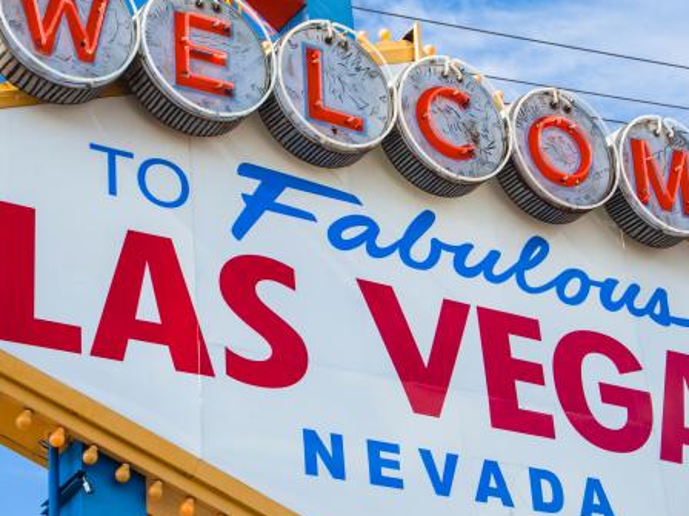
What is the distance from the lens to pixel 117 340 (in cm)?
1113

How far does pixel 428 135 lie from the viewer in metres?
13.5

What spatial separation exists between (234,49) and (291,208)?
4.28 ft

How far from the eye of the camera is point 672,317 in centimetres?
1443

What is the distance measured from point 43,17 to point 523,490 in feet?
16.6

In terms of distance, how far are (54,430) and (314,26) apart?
4317mm

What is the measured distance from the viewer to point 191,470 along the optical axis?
1090cm

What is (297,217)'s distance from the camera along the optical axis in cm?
1268

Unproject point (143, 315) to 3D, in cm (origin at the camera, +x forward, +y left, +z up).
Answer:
(1137, 140, -40)

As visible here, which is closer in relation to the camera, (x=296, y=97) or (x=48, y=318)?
(x=48, y=318)

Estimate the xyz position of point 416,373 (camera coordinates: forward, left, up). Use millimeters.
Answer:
(12539, -550, -892)

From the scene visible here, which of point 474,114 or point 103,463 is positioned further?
point 474,114

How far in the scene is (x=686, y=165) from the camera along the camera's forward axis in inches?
594

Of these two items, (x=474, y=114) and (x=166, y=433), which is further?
(x=474, y=114)

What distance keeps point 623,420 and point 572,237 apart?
1.78 metres

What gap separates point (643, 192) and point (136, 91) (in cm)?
495

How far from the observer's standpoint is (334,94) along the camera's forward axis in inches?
514

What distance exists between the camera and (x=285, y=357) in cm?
1192

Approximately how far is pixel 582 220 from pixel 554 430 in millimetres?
2283

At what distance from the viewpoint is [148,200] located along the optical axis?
11.9 meters

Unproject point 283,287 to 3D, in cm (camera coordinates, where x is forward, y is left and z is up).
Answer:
(1226, 46, -23)
